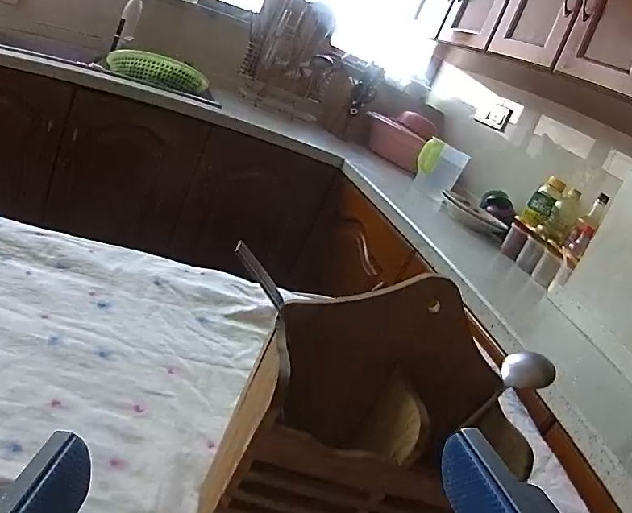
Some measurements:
depth of pixel (412, 10): 1.723 metres
viewer distance to pixel (108, 145): 1.123 metres
pixel (123, 35) camera distance: 1.343 metres
pixel (331, 184) distance from lens: 1.323 metres
pixel (14, 429) distance to camera: 0.248 metres
pixel (416, 411) camera distance: 0.219 metres
